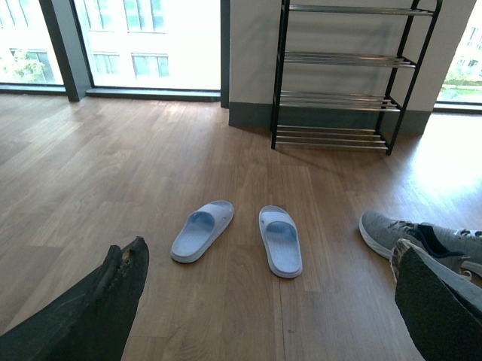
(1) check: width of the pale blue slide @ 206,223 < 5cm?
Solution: No
